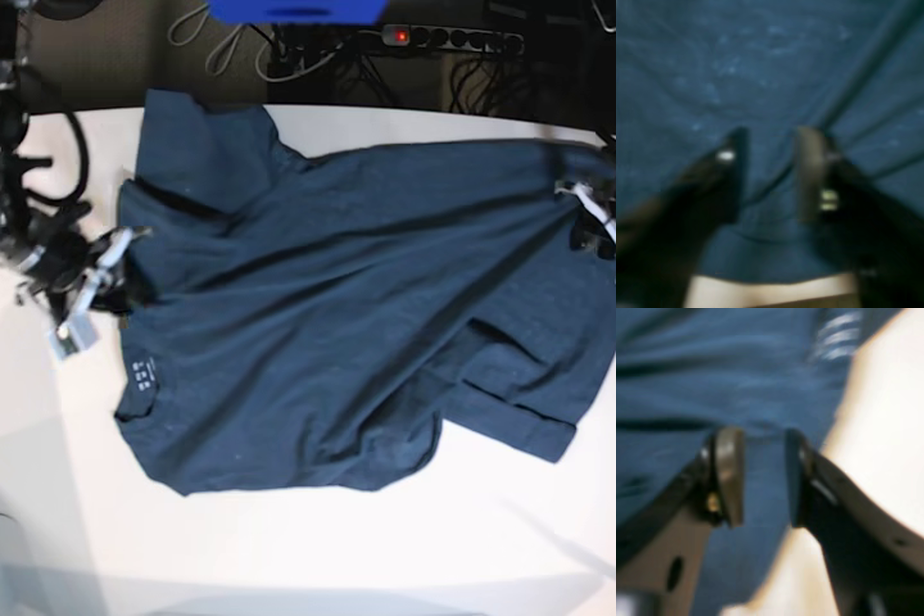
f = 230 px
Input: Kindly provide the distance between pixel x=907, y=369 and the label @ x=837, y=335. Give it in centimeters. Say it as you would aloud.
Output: Six centimetres
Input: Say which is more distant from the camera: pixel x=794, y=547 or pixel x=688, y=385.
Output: Pixel x=688, y=385
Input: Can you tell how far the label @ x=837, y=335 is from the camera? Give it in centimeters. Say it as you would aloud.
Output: Twenty-one centimetres
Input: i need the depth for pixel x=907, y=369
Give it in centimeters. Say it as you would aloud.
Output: Nineteen centimetres
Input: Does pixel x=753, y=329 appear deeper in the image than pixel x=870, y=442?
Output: Yes
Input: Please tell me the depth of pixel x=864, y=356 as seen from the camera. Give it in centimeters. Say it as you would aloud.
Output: Twenty centimetres
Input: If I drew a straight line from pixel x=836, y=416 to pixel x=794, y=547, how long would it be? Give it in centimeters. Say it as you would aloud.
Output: Eleven centimetres
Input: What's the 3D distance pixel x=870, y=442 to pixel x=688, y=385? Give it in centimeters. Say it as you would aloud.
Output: Seventeen centimetres
